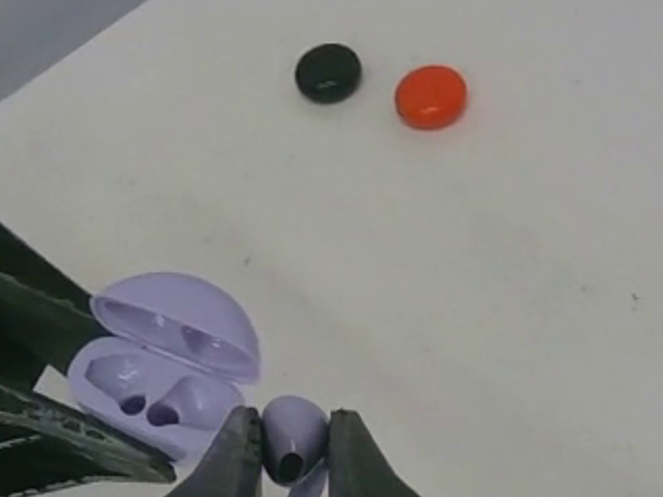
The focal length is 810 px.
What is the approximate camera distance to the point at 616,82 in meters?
0.561

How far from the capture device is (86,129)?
62.9cm

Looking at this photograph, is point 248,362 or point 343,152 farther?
point 343,152

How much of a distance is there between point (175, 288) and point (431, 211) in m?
0.343

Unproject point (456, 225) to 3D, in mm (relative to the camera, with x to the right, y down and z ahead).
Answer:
(77, -13, 512)

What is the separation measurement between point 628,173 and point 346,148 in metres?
0.184

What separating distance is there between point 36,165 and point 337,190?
0.785 feet

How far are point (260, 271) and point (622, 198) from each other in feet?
0.746

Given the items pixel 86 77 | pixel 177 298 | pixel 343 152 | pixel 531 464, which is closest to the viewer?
pixel 177 298

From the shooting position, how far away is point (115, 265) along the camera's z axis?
541 mm

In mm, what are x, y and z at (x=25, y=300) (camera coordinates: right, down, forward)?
(-83, 14, 217)

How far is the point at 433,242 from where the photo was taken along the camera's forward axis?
1.666ft

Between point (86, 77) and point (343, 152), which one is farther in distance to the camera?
point (86, 77)

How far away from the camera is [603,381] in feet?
1.424

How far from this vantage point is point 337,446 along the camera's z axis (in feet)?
0.392

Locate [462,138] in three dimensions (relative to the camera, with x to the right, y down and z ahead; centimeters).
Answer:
(8.7, -7.2, 55.5)

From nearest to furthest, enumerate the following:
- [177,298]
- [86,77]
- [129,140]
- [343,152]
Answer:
[177,298] → [343,152] → [129,140] → [86,77]

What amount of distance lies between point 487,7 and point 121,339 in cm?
49.9

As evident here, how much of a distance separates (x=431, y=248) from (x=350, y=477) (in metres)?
0.405

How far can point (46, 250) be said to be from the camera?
0.560m

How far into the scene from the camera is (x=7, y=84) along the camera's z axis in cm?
76.0

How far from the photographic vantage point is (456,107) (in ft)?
1.816

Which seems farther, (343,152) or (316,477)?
(343,152)
